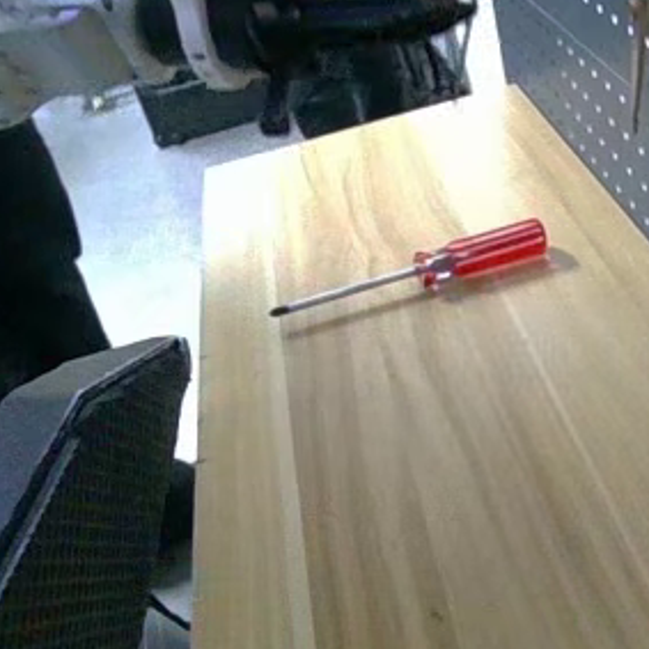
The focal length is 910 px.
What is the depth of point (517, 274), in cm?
55.8
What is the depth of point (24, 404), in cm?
7.7
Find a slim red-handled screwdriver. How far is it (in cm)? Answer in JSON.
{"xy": [485, 253], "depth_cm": 57.1}
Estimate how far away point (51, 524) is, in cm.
6.8
